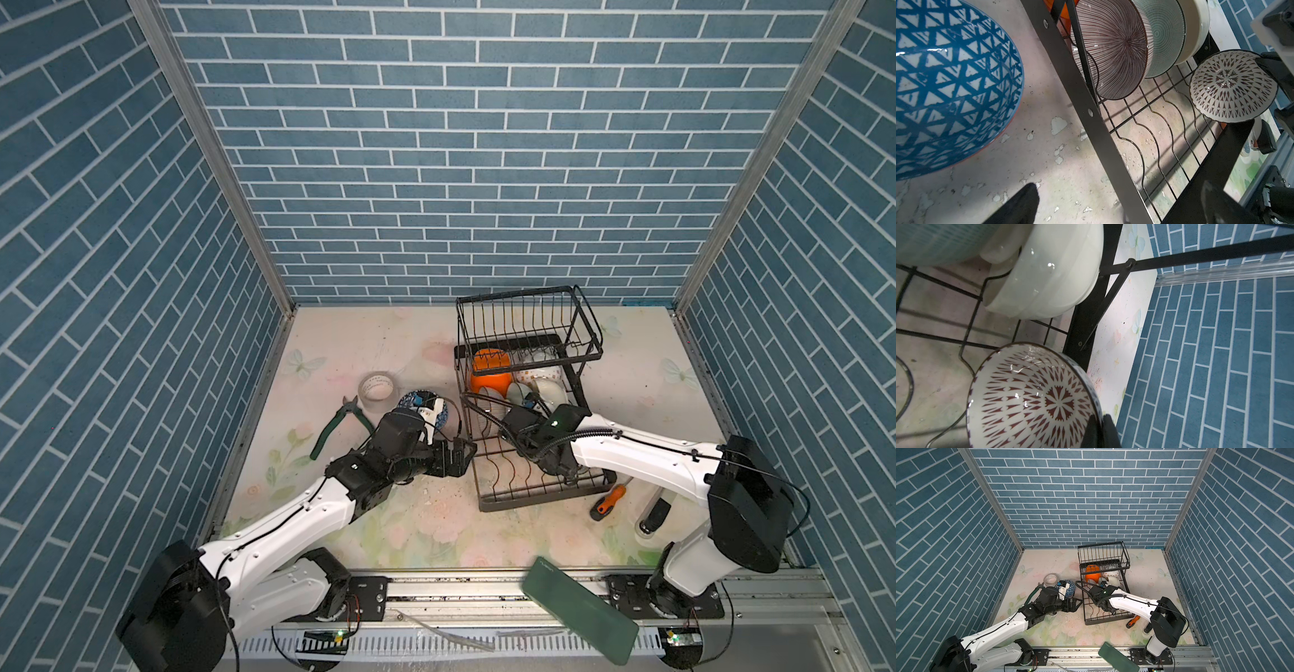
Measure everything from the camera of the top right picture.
<question>Tell me how much farther the gripper must advance to line up with the blue bowl at (945, 73).
A) 4.5 in B) 3.1 in</question>
<answer>B</answer>
<question>you're the gripper. is the dish rack at (1067, 68) less than 2 in from your fingertips?
A) Yes B) No</question>
<answer>B</answer>
<question>can u tell if the blue bowl at (945, 73) is left or right of gripper
A) left B) right</question>
<answer>A</answer>
